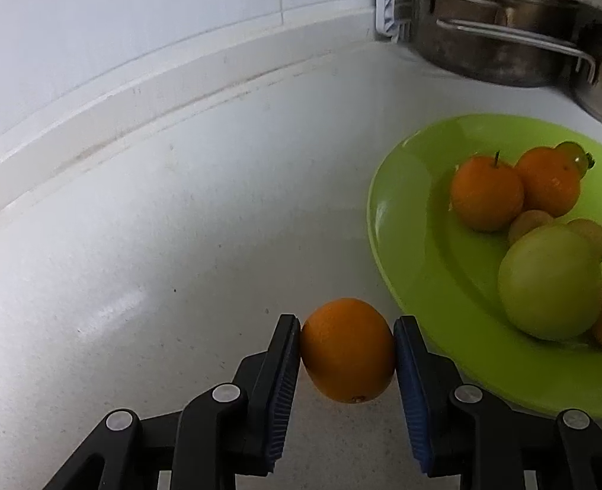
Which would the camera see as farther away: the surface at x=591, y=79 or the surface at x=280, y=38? surface at x=280, y=38
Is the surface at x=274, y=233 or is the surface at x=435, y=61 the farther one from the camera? surface at x=435, y=61
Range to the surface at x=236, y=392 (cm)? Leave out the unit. 8.1
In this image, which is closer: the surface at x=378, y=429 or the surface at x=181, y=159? surface at x=378, y=429
